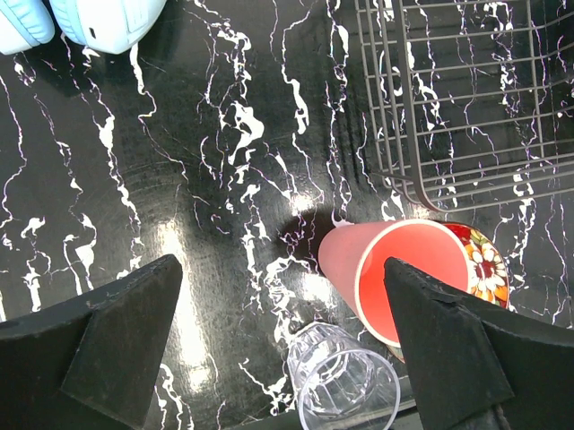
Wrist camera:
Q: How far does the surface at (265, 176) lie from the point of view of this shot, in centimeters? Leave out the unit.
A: 33.7
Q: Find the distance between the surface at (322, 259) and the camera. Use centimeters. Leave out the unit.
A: 33.5
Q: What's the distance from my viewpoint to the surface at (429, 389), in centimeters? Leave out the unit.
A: 10.3
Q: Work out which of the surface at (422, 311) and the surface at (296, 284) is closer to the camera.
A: surface at (422, 311)
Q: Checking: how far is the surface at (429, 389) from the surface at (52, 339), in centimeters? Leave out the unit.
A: 9.9
